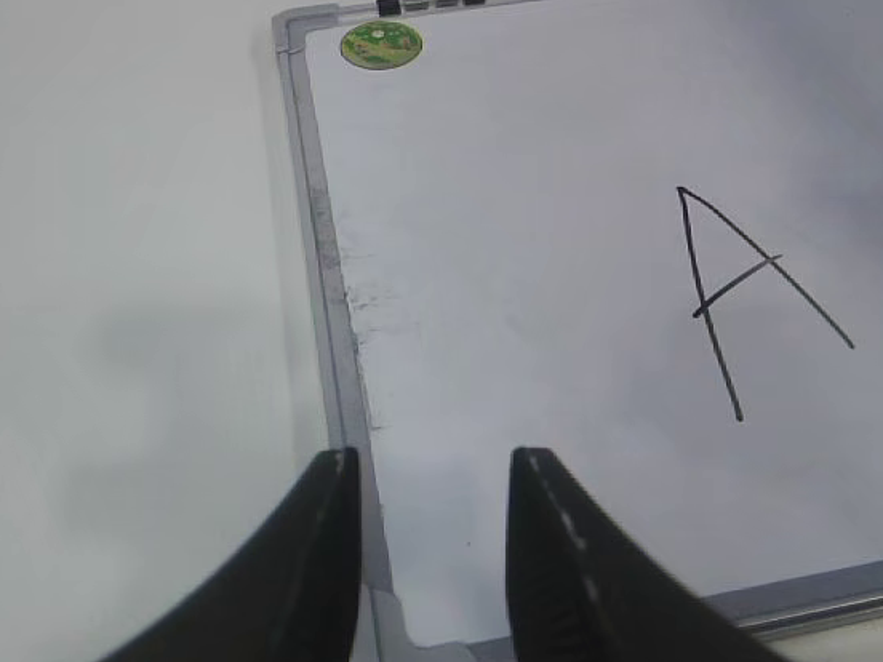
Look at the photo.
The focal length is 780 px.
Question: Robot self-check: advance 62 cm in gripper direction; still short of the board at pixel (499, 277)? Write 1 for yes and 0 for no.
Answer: 0

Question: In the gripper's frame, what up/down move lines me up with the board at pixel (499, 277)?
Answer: 5.6 cm down

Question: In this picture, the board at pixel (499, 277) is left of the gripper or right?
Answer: right

